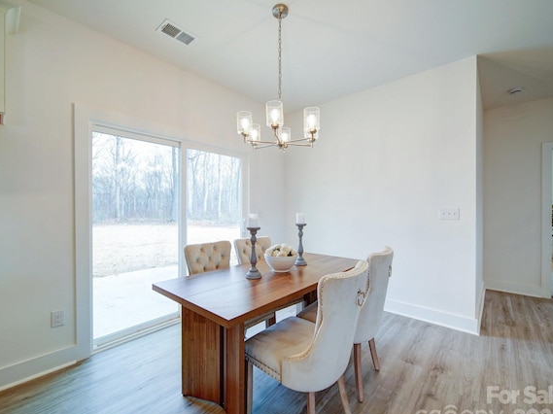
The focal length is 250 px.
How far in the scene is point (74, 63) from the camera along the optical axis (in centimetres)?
211

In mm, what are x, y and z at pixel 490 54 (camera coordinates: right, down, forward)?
(2211, -1570, 2572)

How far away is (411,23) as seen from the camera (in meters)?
2.14

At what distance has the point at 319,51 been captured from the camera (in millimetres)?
2547

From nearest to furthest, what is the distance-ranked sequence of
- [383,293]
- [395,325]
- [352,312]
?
[352,312]
[383,293]
[395,325]

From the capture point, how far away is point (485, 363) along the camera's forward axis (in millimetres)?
2047

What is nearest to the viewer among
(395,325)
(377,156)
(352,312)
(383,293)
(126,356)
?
(352,312)

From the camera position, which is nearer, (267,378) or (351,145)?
(267,378)

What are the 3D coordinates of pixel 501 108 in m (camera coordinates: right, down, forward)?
(3.59, -1.57, 3.96)

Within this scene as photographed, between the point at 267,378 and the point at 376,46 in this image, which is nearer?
the point at 267,378

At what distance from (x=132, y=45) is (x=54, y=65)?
2.35 feet

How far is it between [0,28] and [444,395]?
12.6 ft

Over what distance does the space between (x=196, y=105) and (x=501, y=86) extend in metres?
3.96

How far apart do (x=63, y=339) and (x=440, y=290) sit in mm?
3700

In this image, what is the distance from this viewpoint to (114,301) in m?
2.41

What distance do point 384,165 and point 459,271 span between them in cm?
147

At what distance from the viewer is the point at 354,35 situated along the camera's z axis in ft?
7.51

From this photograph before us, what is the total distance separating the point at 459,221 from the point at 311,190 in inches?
76.7

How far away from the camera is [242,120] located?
2.05 meters

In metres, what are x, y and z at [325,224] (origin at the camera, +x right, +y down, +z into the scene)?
(0.74, 0.28, 3.77)

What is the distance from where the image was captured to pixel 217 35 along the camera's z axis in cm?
230

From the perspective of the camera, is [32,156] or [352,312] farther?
[32,156]

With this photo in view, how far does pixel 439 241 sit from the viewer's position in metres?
2.81
